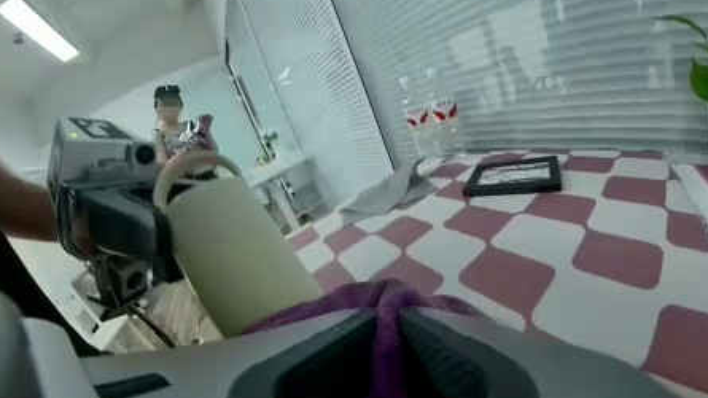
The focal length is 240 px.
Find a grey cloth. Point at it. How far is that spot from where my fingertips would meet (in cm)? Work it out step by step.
Where the fingertips would meet: pixel (376, 301), depth ≈ 10.7 cm
Grey cloth: pixel (403, 188), depth ≈ 48.9 cm
Ahead = object depth - fingertip depth = 48.9 - 10.7 = 38.2 cm
Right of the fingertips ≈ 3.1 cm
Down from the fingertips ≈ -5.2 cm
Straight-line distance = √(ahead² + right² + down²) = √(38.2² + 3.1² + (-5.2)²) = 38.7 cm
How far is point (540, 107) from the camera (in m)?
0.443
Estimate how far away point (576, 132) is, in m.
0.404
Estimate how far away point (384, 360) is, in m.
0.092
